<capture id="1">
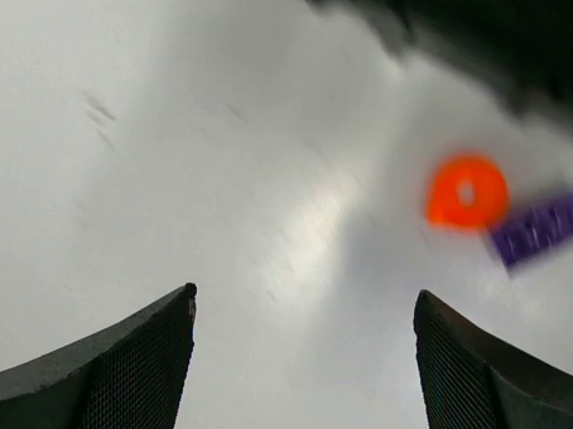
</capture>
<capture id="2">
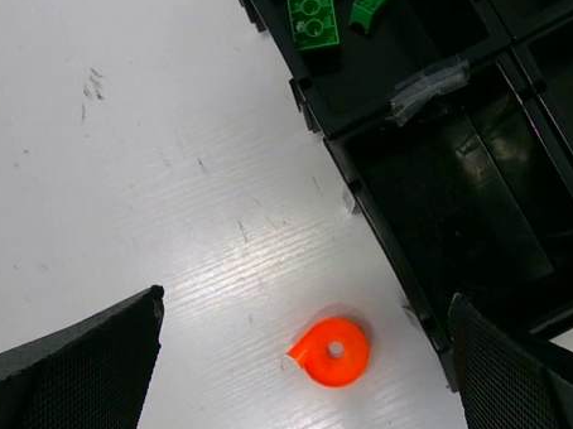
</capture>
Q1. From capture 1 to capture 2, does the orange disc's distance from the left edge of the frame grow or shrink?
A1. shrink

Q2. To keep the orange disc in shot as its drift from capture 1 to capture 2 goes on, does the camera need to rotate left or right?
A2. left

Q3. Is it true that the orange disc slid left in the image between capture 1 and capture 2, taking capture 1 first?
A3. yes

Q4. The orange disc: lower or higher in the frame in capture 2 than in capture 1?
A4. lower

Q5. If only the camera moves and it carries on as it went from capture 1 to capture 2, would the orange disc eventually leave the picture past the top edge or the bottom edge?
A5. the bottom edge

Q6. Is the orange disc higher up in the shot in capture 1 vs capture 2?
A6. yes

